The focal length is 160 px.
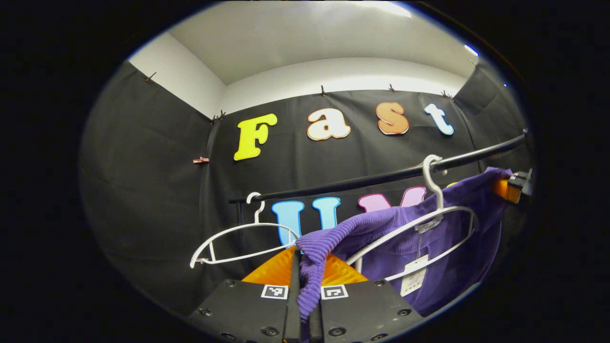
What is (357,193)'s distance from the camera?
2.035ft

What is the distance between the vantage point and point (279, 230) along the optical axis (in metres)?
0.649

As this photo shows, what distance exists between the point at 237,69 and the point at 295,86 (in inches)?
50.12

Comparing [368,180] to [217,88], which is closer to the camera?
[368,180]

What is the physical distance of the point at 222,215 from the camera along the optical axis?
2.448 ft

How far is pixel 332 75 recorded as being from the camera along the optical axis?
1.493 meters

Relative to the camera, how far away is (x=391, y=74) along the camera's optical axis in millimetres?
1248

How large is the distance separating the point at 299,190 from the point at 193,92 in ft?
7.422

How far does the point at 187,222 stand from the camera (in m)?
0.628

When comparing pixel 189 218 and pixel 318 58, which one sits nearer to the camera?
pixel 189 218

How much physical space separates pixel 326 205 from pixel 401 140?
1.752 feet

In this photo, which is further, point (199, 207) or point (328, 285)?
point (199, 207)

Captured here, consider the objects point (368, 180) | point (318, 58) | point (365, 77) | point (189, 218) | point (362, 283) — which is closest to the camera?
point (362, 283)

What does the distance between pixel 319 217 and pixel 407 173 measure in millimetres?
495

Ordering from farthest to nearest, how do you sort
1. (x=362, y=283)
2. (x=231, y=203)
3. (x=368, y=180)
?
1. (x=231, y=203)
2. (x=368, y=180)
3. (x=362, y=283)

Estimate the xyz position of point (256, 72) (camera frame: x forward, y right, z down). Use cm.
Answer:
(194.8, -80.4, -193.4)

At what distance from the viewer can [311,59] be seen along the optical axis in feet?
5.598

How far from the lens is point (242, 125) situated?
95.1cm

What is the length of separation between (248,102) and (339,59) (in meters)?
1.523

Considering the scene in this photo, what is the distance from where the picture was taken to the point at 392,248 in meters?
0.144

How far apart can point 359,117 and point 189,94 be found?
6.819ft

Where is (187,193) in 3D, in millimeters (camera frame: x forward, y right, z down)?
(696, -689, 132)

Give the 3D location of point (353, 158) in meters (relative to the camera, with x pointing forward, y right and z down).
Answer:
(0.685, 0.231, -0.077)
